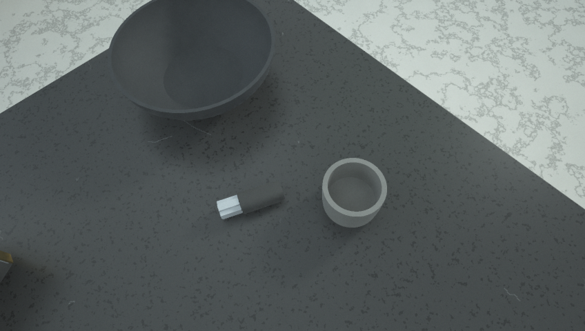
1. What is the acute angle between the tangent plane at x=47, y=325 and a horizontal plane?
0°
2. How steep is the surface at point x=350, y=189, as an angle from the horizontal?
0°
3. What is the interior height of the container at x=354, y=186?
2.2cm
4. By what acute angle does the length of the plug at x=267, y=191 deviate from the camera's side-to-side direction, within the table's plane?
19°
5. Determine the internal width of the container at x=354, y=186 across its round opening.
3.5cm
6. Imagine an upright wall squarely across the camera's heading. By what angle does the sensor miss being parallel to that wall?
63°
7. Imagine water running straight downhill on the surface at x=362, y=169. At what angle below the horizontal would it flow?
89°
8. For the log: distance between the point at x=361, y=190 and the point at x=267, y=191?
6.7cm
